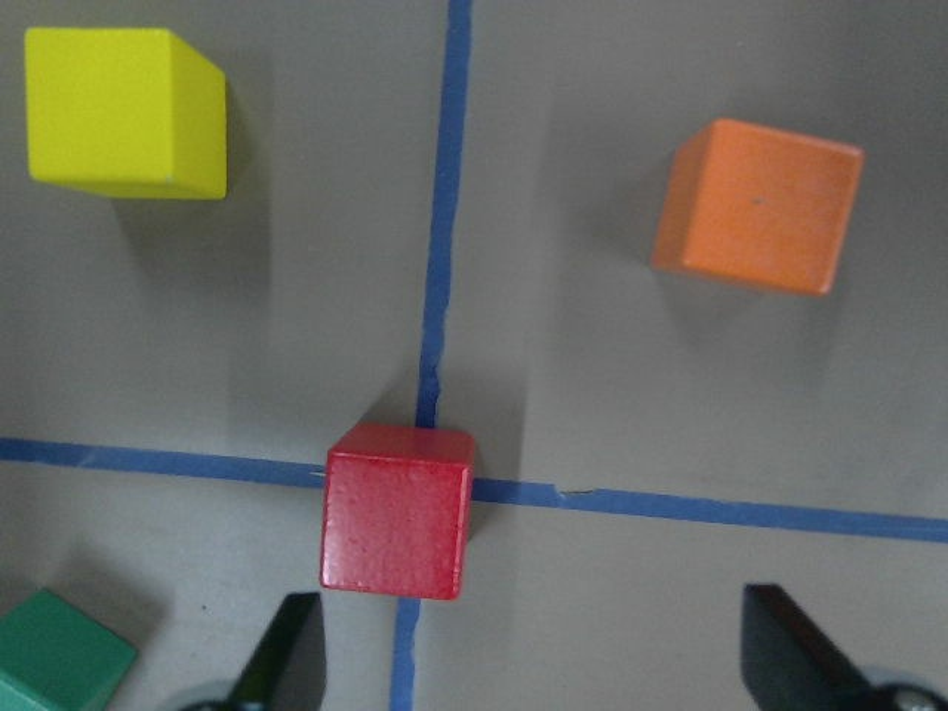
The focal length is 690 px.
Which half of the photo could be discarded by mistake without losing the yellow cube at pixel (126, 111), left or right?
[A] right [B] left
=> [A] right
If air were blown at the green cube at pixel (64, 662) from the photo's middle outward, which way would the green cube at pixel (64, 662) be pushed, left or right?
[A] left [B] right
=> [A] left
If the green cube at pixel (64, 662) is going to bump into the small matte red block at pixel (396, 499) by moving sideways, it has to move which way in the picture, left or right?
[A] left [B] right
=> [B] right
